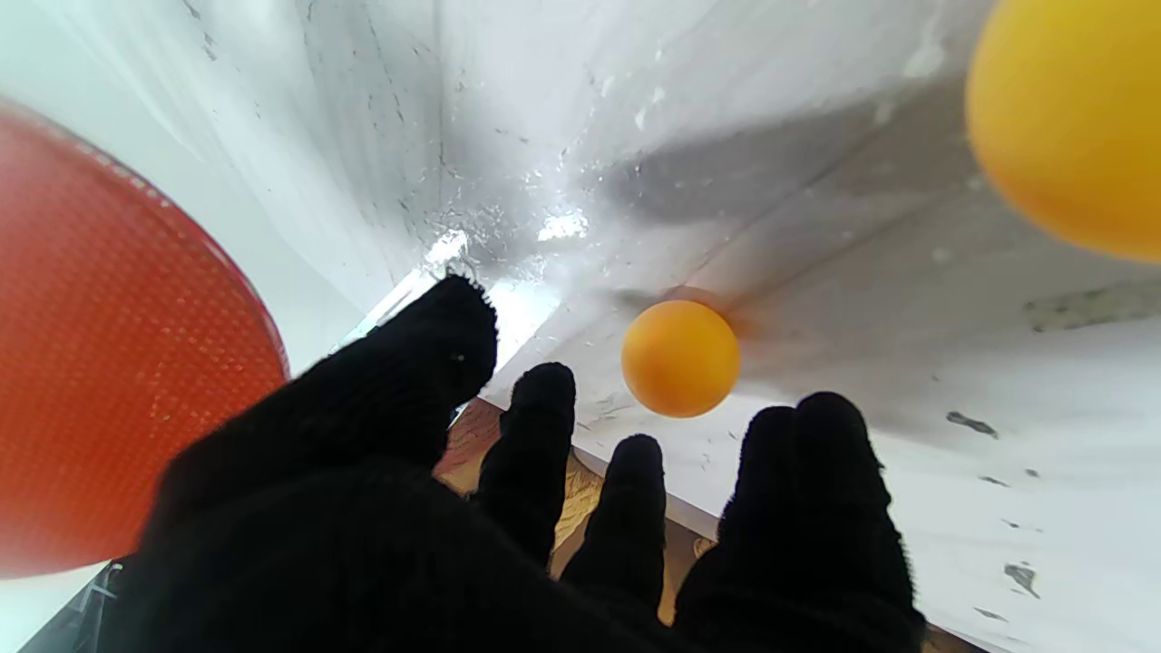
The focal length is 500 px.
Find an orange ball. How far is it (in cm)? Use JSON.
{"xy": [678, 352], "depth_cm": 15.5}
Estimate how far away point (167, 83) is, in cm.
41.2
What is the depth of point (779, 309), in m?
0.15
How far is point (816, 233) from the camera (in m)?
0.12
